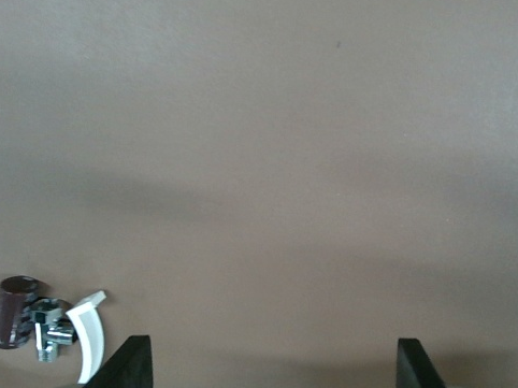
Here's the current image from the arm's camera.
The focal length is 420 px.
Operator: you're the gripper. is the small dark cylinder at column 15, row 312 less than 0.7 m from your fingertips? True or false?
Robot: True.
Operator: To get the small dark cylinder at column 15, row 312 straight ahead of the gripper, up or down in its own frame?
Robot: Down.
